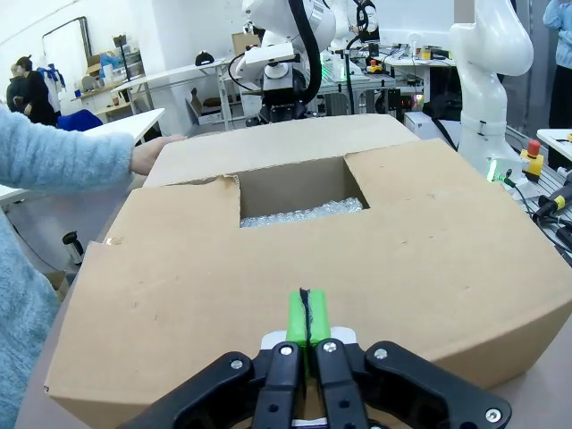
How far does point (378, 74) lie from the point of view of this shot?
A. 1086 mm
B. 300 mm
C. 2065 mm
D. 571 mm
C
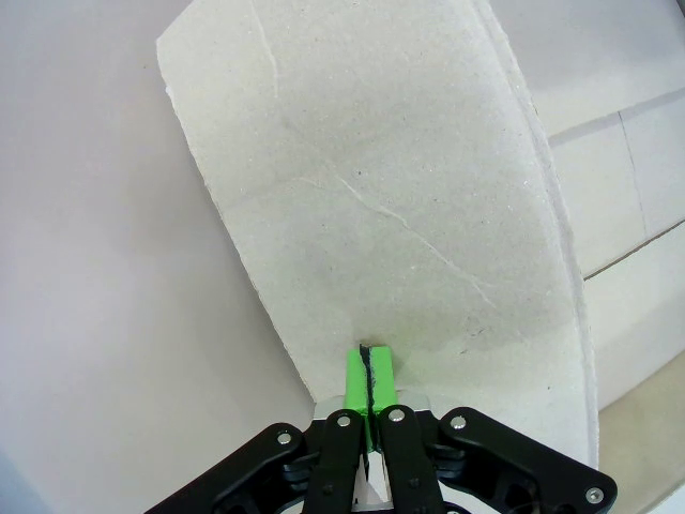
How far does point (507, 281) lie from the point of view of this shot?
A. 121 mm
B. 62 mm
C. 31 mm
A
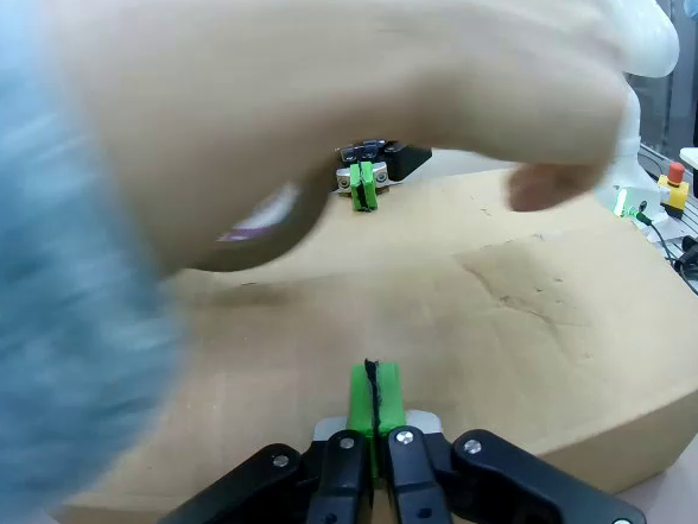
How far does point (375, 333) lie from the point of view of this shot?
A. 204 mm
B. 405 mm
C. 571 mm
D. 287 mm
A
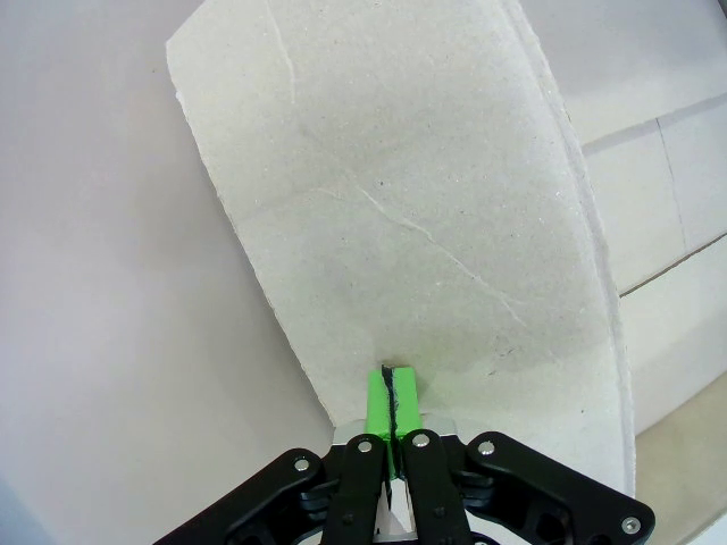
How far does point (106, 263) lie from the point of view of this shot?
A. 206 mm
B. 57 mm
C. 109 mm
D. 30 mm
A
